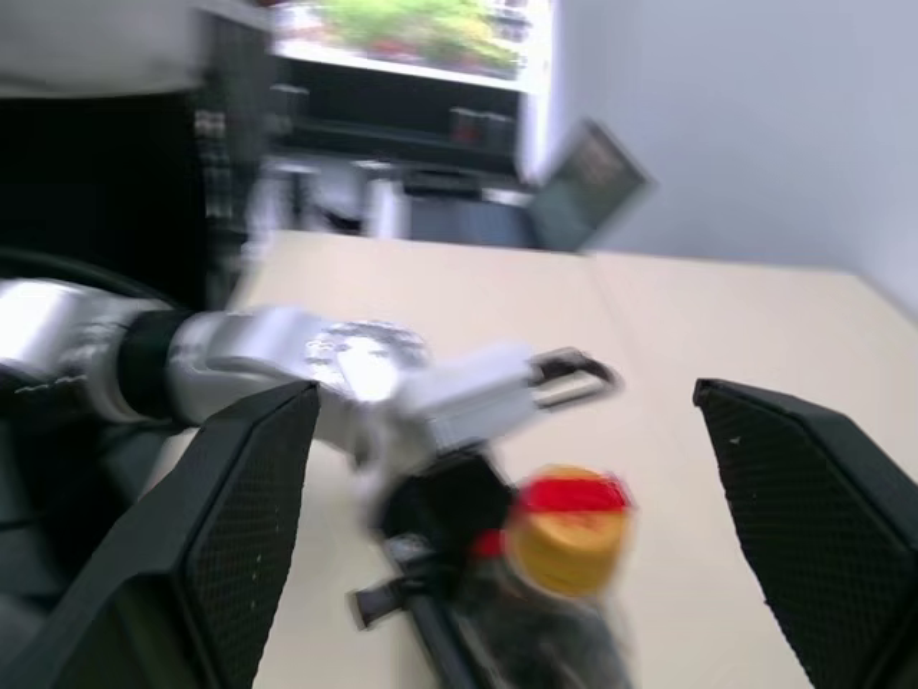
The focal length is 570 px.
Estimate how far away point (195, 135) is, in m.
0.69
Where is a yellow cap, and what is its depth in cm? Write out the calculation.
Location: (565, 530)
Edges: (546, 588), (588, 471)
Size in the image = sqrt((588 - 546)**2 + (588 - 471)**2) = 124 px
Physical size ~ 3.3 cm
Distance = focal length * physical size / size in the image = 570 * 3.3 / 124 = 15.2 cm
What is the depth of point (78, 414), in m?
0.28
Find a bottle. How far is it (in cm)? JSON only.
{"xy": [537, 627], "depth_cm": 17.0}
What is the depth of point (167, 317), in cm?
28.6
